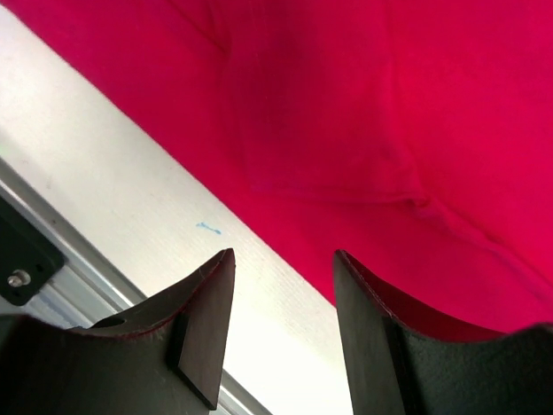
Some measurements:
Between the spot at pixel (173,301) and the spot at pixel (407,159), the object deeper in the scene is the spot at pixel (407,159).
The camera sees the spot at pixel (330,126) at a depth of 0.18 m.
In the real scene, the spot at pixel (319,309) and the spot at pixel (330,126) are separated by 0.12 m, point to point.
